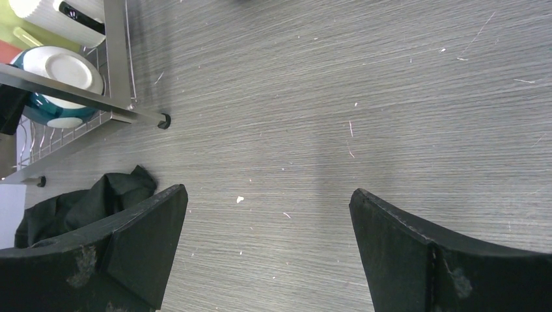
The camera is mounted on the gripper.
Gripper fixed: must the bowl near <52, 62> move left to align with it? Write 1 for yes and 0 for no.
0
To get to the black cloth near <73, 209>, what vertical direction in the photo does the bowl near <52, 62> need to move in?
Down
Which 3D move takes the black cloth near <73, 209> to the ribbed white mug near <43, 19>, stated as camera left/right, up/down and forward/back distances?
0in left, 10in up, 2in back
